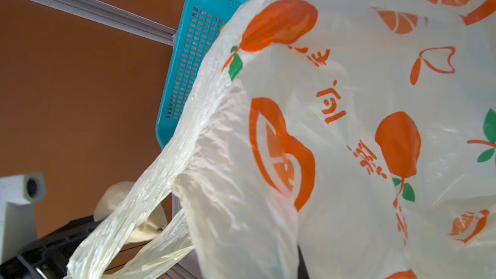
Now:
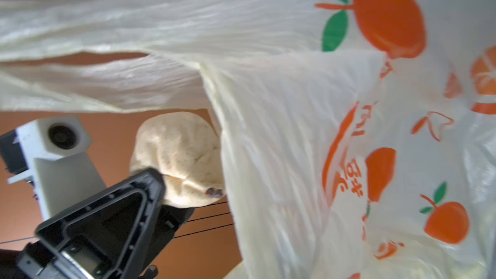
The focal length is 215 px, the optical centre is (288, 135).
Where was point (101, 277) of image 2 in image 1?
moved
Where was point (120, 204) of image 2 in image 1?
moved
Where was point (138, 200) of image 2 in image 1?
moved
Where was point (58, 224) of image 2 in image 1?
moved
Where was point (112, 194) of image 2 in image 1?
moved
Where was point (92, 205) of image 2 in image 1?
moved
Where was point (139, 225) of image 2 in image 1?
moved
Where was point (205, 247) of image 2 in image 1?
out of view
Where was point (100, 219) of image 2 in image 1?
moved
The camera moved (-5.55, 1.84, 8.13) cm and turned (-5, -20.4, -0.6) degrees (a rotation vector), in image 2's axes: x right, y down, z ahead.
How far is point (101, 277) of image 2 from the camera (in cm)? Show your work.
In image 1: it moved, so can't triangulate
Estimated depth ≈ 13.6 cm
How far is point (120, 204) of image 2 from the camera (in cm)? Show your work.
In image 1: it moved, so can't triangulate
Estimated depth ≈ 15.2 cm
